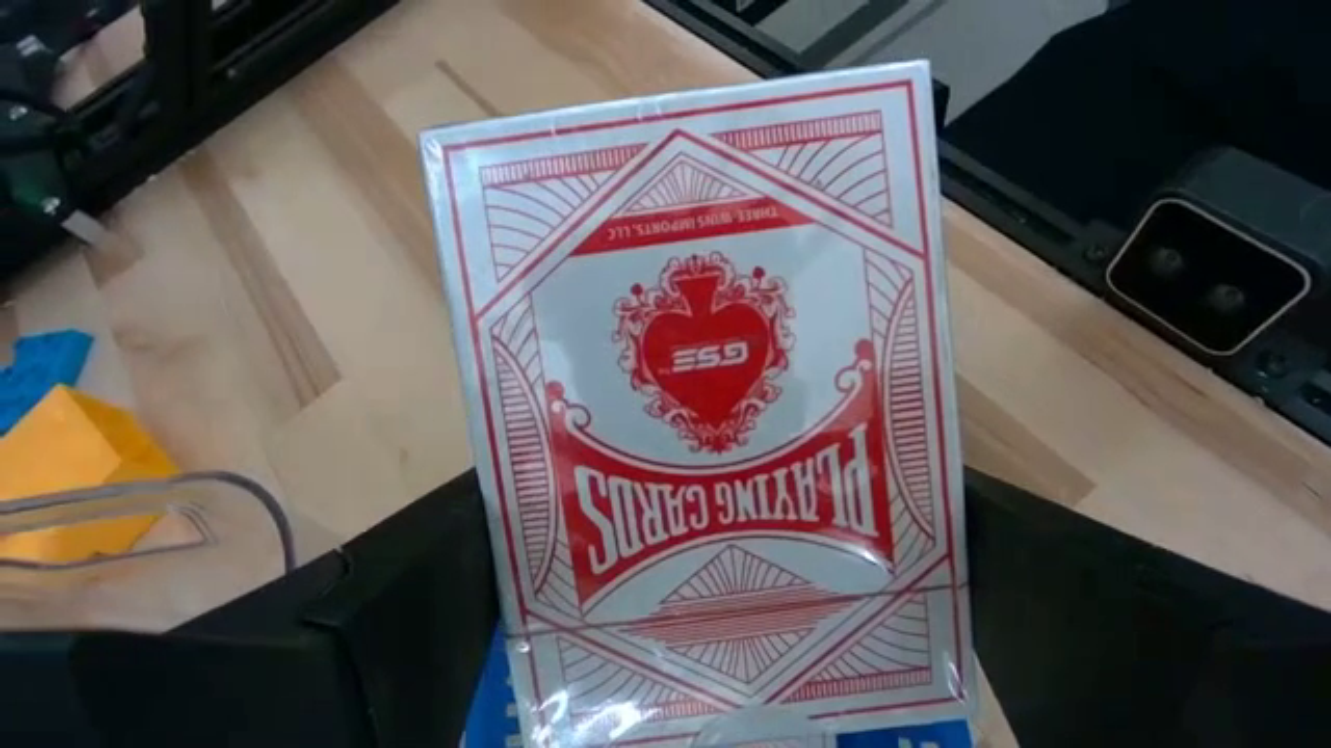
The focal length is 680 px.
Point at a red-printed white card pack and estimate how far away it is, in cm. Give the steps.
Pixel: (691, 239)
Opposite edges: (475, 451), (953, 387)
Size in the image = √((953 − 475)² + (451 − 387)²) = 482 px
True size ≈ 6.5 cm
Distance from the camera = focal length × true size ÷ size in the image = 680 × 6.5 ÷ 482 = 9.2 cm
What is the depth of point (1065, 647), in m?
0.075
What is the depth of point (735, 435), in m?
0.090
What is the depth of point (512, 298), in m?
0.088
